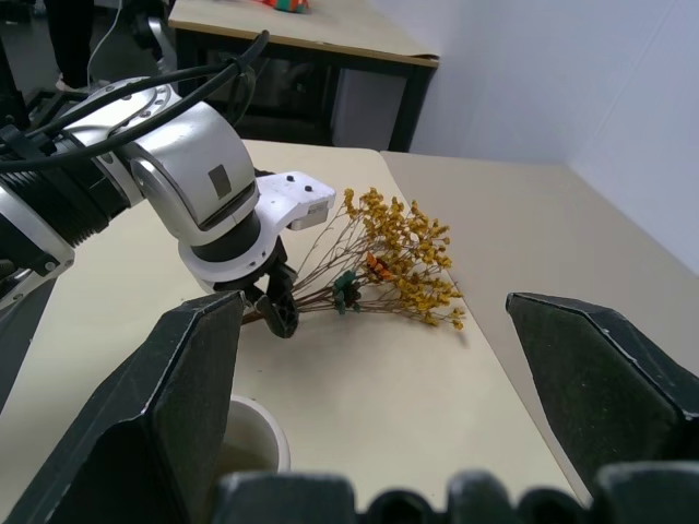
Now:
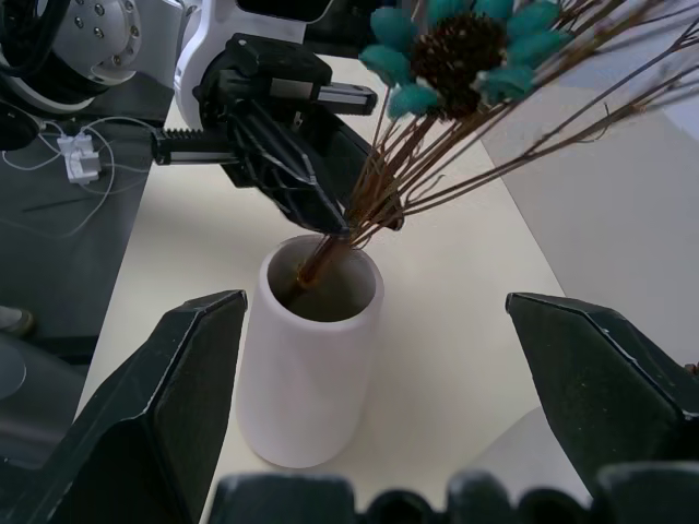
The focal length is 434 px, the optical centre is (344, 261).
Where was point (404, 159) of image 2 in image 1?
moved
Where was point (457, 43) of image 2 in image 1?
moved
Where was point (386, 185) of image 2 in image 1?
moved
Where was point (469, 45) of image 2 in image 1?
moved
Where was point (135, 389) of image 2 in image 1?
on the gripper
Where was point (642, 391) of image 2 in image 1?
on the gripper
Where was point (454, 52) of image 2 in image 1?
moved
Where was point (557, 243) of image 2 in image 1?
[498, 324]
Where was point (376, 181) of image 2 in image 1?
moved
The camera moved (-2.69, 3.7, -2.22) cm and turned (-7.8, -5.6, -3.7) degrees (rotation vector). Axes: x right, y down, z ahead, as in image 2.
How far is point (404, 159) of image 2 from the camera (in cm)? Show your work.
Same point in image 1: it moved, so can't triangulate
Depth ≈ 12.5 cm
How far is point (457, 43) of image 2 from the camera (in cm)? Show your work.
Same point in image 1: it moved, so can't triangulate
Depth ≈ 9.9 cm
